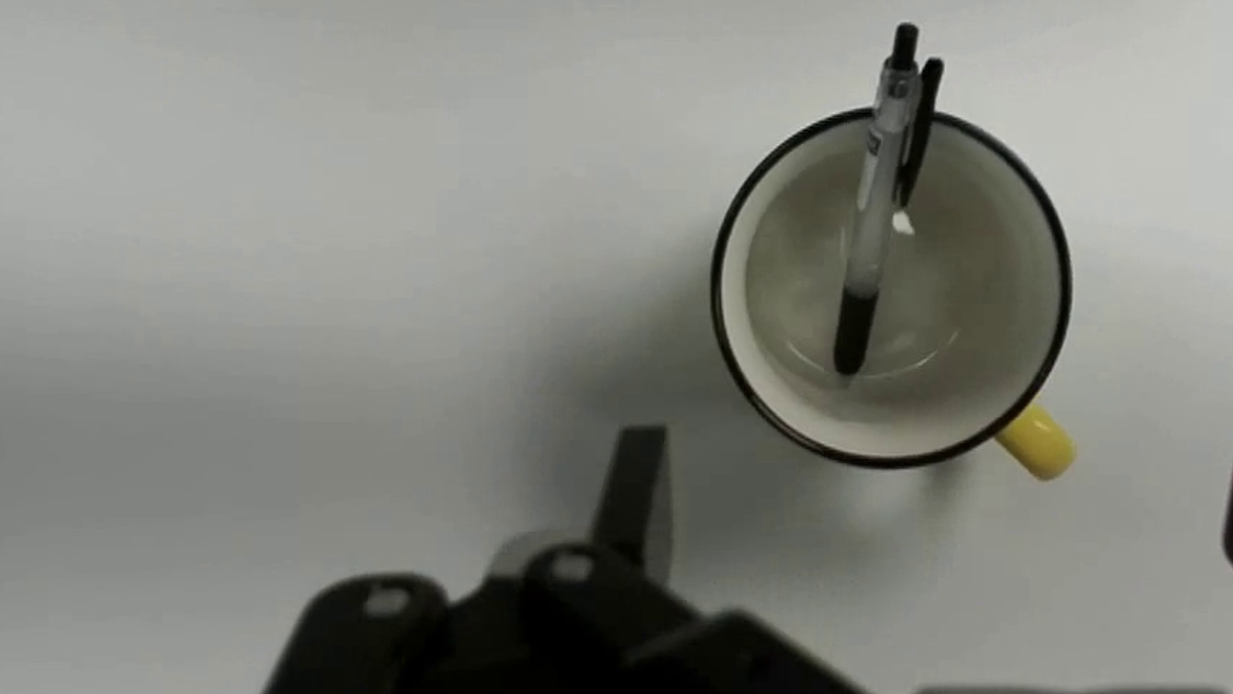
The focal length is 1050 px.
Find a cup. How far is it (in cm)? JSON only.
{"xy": [974, 311], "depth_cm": 33.4}
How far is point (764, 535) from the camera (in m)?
0.370
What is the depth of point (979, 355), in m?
0.321
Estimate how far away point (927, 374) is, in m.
0.343
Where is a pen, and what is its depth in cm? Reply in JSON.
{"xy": [898, 86], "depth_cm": 24.9}
